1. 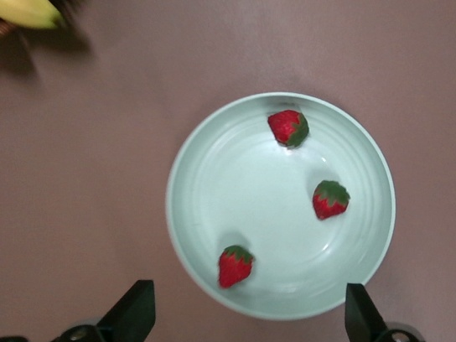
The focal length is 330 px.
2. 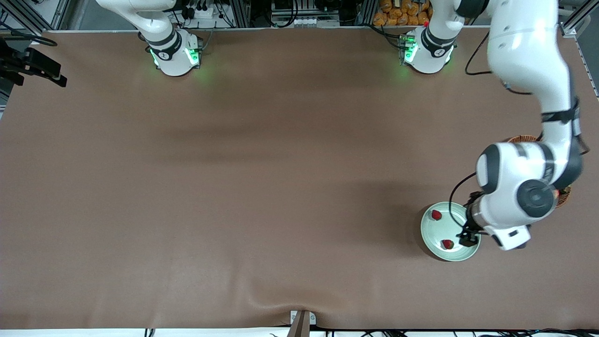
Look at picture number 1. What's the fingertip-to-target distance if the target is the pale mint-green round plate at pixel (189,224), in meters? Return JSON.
{"result_m": 0.15}
